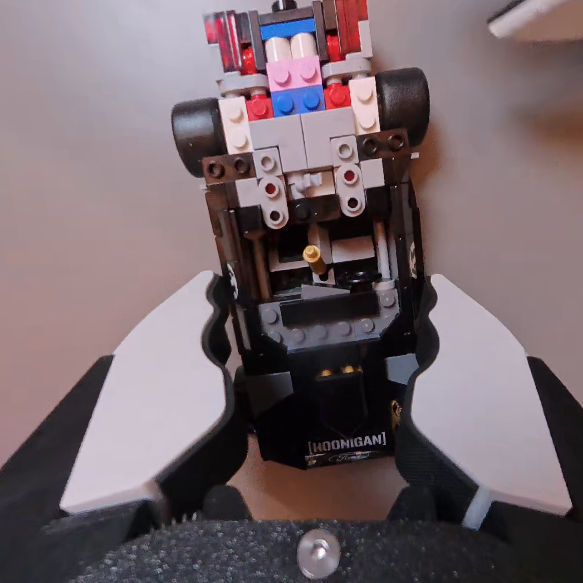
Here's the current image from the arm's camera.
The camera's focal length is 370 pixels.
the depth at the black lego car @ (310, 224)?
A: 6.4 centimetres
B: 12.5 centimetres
B
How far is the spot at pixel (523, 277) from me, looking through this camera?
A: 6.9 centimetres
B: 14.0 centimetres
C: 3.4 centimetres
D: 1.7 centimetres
B
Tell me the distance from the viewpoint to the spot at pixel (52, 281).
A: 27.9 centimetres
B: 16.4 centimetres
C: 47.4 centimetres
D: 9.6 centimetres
B
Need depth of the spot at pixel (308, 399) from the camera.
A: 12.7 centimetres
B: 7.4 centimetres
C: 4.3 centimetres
A
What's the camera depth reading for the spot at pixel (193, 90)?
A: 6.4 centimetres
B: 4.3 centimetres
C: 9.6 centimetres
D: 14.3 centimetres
D
